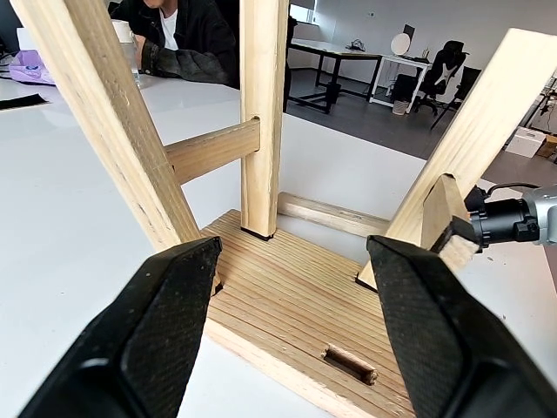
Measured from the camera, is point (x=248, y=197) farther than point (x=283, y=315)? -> Yes
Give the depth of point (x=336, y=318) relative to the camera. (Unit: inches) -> 9.0
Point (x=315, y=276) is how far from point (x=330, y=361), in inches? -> 3.1
